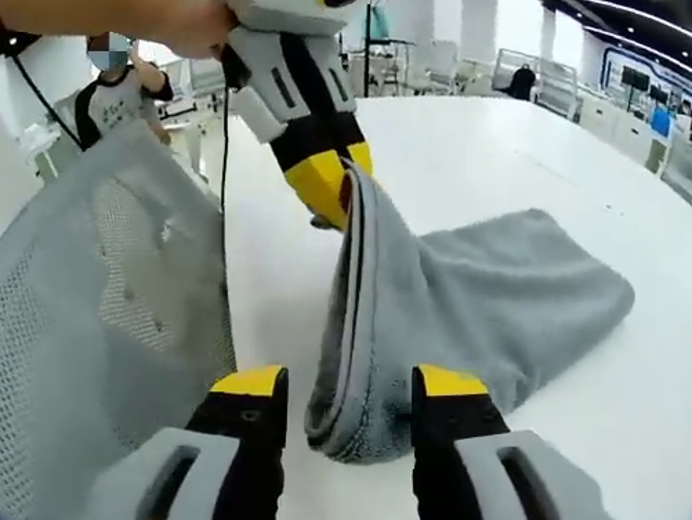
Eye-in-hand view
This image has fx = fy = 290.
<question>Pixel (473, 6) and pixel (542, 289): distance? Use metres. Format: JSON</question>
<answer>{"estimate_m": 4.846}</answer>
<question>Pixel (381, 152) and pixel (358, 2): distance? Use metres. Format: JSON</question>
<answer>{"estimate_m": 0.354}</answer>
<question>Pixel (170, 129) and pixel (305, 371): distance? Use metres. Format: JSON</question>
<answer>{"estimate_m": 1.211}</answer>
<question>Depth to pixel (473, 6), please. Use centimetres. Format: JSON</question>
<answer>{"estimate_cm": 278.4}</answer>
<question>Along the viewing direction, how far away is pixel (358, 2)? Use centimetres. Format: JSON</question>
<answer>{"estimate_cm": 11.8}</answer>
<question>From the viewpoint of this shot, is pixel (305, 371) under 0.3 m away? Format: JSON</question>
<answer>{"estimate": true}</answer>
